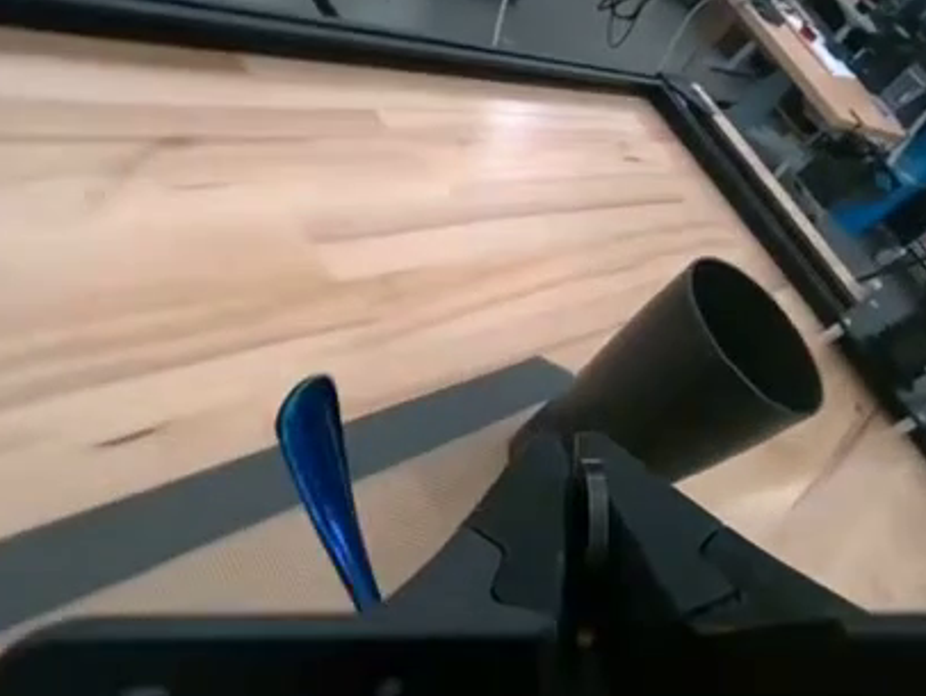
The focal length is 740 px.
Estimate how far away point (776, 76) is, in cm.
218.9
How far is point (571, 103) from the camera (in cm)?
65.0
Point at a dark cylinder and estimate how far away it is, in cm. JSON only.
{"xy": [699, 382], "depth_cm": 27.4}
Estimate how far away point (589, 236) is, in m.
0.536
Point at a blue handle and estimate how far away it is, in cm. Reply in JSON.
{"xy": [309, 416], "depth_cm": 15.9}
